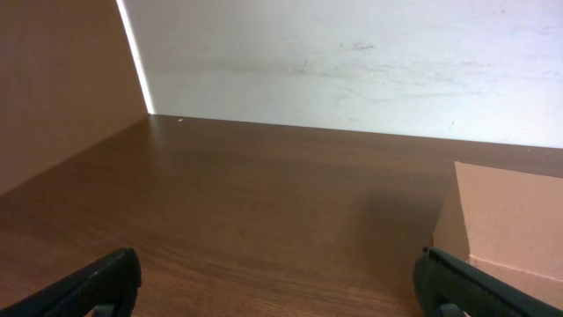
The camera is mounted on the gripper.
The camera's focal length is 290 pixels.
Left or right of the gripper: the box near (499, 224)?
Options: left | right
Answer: right
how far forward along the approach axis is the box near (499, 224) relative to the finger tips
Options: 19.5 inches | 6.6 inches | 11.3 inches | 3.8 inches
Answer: 3.8 inches
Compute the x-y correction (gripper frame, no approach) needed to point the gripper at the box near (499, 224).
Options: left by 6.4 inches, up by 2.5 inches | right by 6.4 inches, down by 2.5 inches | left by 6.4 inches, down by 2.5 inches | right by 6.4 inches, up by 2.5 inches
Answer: right by 6.4 inches, down by 2.5 inches
